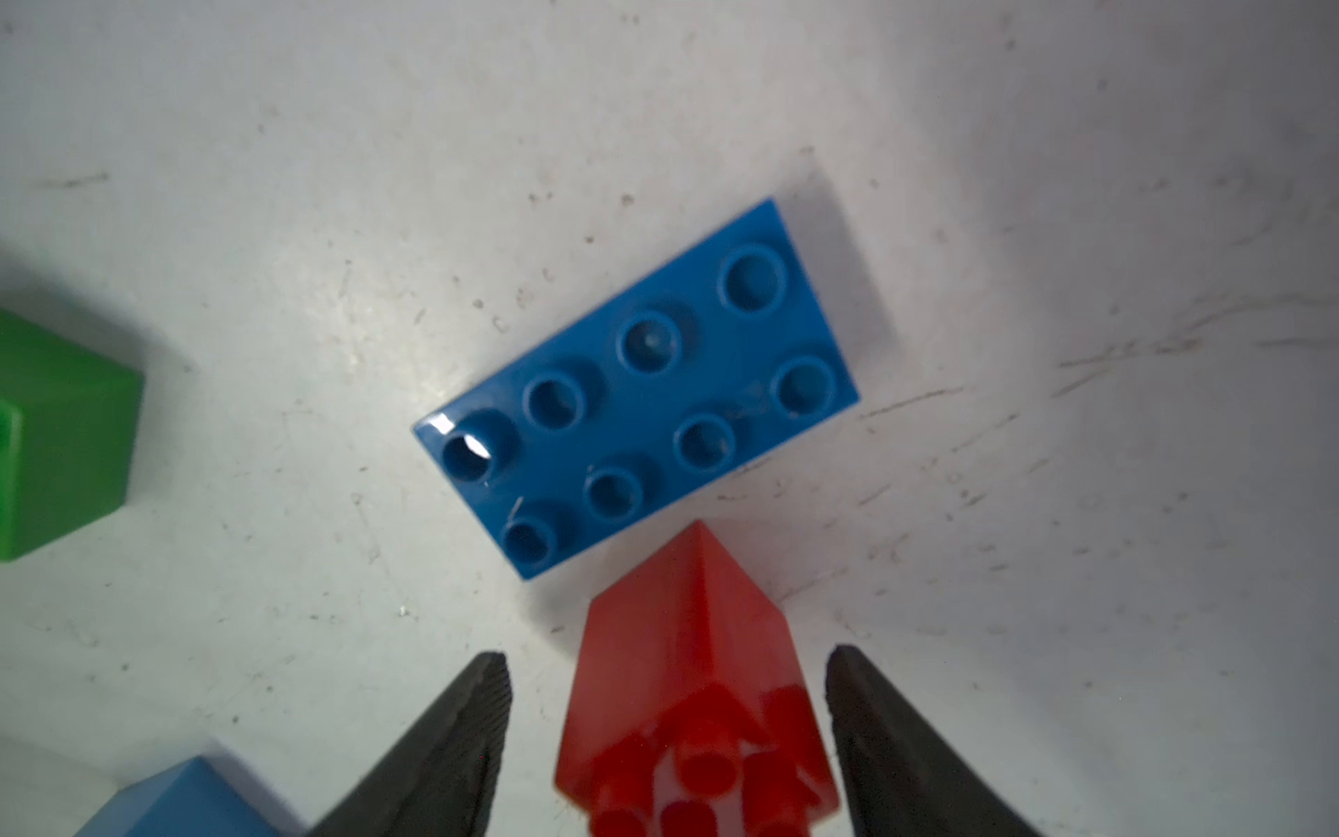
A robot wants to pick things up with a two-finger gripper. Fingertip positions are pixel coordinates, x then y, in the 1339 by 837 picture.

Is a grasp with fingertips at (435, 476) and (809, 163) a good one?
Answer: Yes

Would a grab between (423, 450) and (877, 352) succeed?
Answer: Yes

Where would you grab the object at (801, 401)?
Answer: [[460, 519], [850, 213]]

